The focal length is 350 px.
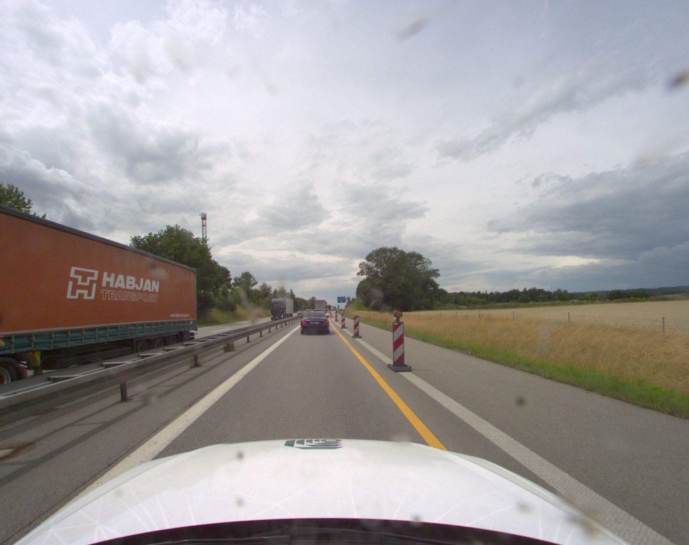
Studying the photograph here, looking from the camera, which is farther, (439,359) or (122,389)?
(439,359)

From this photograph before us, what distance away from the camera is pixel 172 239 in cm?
4537

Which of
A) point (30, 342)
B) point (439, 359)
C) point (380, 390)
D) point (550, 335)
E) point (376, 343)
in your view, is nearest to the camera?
point (380, 390)

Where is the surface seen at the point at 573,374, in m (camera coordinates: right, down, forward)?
(4.62, 2.08, 7.44)

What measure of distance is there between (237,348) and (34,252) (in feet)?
29.4

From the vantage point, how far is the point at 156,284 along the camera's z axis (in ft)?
42.9

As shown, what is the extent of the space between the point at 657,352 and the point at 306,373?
13.0m

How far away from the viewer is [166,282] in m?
13.9

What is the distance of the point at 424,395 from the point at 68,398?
541 cm

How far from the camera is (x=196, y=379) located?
7.76 metres

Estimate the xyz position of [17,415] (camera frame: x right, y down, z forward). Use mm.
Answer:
(-3626, 1544, 3346)

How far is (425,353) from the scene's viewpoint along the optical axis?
11675 mm

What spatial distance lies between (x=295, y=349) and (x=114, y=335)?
6237 millimetres

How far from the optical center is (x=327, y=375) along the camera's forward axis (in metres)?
7.92

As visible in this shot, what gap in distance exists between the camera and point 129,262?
11.2 metres

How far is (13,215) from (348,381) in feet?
25.7

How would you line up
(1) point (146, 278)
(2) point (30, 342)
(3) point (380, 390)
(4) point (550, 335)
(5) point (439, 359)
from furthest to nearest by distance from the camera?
(4) point (550, 335), (1) point (146, 278), (5) point (439, 359), (2) point (30, 342), (3) point (380, 390)

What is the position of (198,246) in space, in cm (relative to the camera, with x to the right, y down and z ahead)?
(-2071, -360, 4729)

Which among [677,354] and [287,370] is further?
[677,354]

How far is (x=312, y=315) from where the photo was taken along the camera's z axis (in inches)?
805

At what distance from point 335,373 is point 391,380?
1.51 meters

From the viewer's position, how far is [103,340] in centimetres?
943

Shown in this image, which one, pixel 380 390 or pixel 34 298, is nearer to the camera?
pixel 380 390
